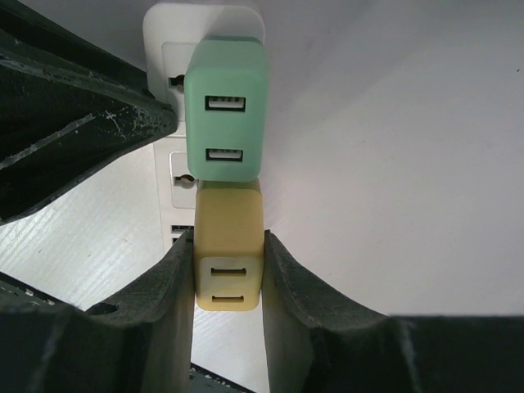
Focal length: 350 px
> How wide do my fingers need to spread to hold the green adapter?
Around 1.0 in
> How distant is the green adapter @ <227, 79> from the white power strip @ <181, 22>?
Around 1.7 in
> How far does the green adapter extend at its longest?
Around 2.0 in
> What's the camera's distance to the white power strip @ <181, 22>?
Around 5.3 in
